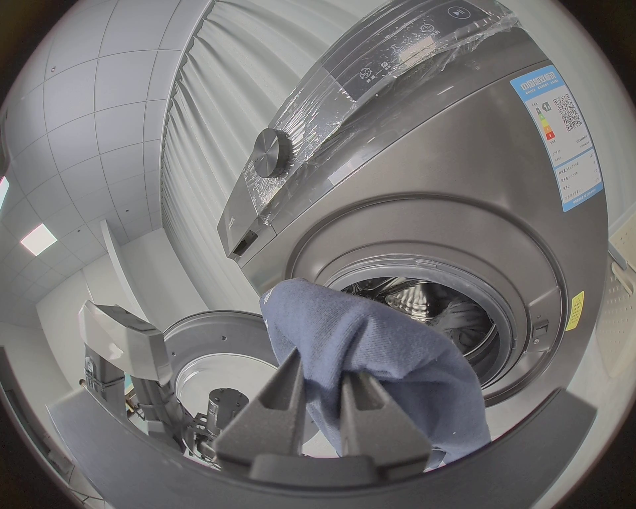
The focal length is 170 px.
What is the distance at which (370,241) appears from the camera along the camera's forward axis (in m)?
0.188

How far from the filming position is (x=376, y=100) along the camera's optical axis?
0.342 feet

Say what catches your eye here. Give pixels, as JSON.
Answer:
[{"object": "sweatshirt", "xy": [370, 351]}]

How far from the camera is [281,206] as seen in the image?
0.221 meters

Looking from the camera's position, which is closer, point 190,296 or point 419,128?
point 419,128

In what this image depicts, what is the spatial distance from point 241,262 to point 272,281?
0.331ft

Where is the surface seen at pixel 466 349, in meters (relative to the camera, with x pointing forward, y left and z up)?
(0.248, -0.294, -0.189)

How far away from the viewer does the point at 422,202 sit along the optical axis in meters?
0.136

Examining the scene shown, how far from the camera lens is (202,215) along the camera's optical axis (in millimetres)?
1567

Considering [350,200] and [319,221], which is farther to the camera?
[319,221]

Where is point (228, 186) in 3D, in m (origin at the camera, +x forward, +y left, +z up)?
(1.101, 0.648, 0.485)

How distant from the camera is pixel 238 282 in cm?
170.1

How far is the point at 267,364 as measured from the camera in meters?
0.310

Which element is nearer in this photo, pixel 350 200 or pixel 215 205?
pixel 350 200

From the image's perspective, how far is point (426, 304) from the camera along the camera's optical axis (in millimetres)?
522

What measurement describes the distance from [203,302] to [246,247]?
399.6 centimetres

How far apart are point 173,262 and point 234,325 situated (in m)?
4.276

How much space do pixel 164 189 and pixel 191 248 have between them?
123.1 cm
